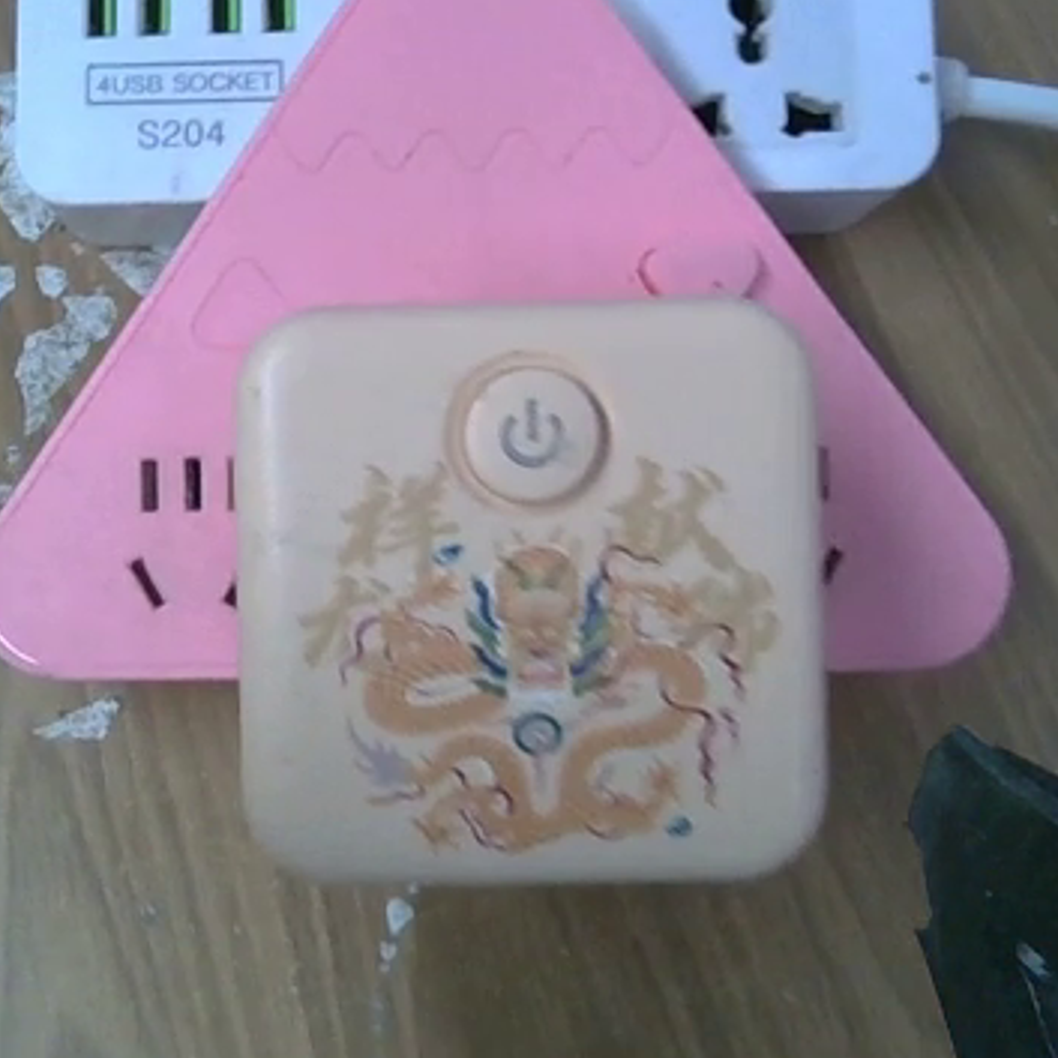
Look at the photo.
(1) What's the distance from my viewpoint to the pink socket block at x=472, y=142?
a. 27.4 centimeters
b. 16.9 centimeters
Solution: b
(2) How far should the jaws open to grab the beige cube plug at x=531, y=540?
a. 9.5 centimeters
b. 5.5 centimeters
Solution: b
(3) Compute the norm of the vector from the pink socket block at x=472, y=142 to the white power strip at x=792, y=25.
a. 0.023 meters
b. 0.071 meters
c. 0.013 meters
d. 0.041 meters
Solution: b
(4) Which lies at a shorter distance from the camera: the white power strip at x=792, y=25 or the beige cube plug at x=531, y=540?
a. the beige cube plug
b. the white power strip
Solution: a
